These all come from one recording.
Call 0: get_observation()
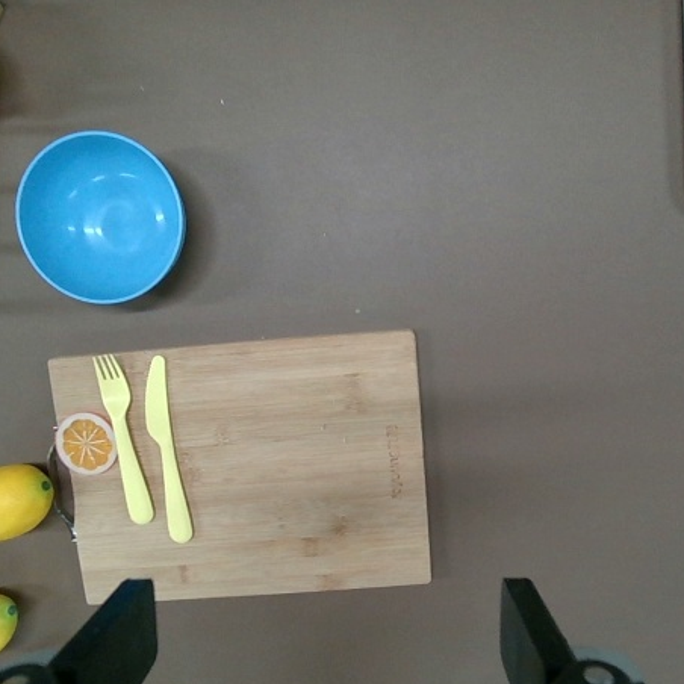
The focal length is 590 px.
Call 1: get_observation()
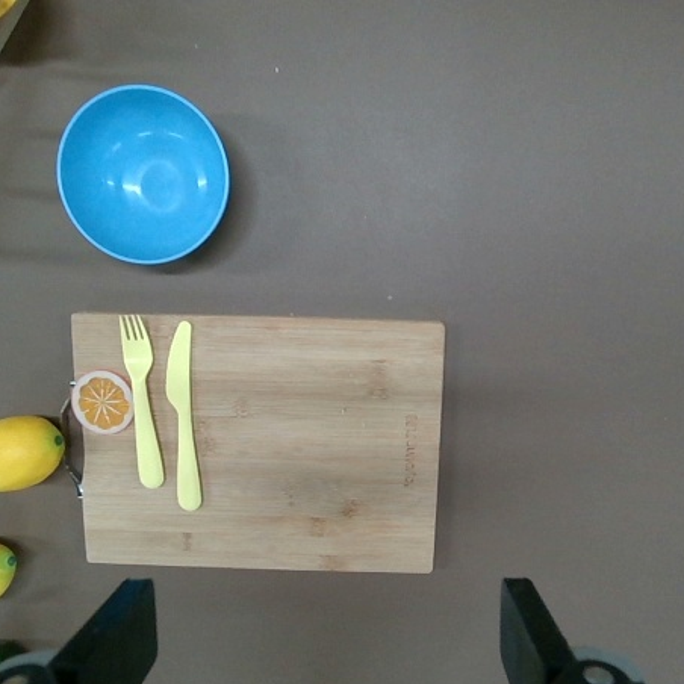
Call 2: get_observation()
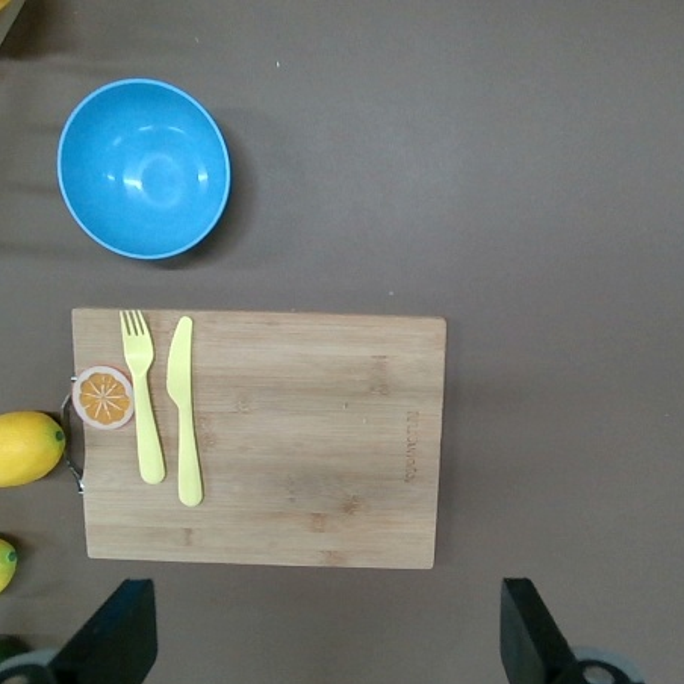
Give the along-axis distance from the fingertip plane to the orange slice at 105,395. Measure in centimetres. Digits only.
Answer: 36.6
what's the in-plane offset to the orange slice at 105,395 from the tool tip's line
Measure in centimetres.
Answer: 22.7 to the left / 0.7 up
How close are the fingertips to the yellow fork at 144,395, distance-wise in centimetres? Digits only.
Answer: 41.0
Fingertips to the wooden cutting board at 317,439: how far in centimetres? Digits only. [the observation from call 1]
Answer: 37.6
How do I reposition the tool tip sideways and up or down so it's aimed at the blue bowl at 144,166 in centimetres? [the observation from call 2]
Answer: 17.9 to the left / 20.6 up
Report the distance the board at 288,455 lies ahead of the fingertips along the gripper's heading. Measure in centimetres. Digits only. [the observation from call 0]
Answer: 37.1
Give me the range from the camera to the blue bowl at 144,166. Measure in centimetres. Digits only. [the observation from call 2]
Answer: 49.7
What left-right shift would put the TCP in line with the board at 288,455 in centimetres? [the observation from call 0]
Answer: 6.2 to the left
